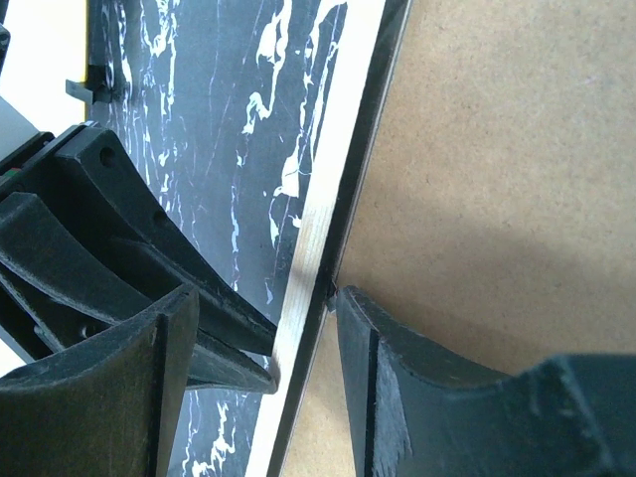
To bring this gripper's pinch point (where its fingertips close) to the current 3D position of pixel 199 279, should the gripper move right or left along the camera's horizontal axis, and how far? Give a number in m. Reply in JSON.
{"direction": "left", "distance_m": 0.030}

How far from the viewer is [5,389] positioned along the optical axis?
0.143 feet

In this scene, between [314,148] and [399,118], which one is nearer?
[399,118]

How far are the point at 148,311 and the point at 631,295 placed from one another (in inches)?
4.31

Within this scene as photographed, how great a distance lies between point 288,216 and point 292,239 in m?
0.011

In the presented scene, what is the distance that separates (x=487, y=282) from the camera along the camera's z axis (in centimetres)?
11.5

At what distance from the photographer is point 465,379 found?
0.069m

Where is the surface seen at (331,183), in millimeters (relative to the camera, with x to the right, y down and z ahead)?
(4, -18, 146)

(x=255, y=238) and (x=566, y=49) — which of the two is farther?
(x=255, y=238)

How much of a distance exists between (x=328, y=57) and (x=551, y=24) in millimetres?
85

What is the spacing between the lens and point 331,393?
0.560 feet

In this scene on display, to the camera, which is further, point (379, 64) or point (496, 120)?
point (379, 64)

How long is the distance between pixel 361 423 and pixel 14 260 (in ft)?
0.362

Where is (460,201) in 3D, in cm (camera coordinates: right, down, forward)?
(3.8, -1.0, 11.8)

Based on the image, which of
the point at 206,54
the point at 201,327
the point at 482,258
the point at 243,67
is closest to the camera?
the point at 482,258

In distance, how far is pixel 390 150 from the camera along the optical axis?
13.3cm

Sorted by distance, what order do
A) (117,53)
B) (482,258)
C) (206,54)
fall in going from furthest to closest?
(117,53), (206,54), (482,258)

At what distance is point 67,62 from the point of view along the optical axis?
37.0 centimetres

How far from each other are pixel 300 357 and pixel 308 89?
10.8 centimetres

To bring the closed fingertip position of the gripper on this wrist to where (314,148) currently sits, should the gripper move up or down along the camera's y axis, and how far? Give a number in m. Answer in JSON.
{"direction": "up", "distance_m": 0.056}

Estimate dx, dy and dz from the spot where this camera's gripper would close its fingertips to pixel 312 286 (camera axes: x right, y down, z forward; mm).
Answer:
(16, -1, 11)

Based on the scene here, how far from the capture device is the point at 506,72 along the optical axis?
105 mm

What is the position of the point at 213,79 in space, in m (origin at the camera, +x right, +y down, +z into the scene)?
(-0.058, -0.088, 0.236)

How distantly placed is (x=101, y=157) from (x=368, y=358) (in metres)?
0.127

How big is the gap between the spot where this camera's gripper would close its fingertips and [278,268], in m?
0.058

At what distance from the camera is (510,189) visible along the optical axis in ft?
0.353

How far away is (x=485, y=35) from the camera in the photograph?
107 millimetres
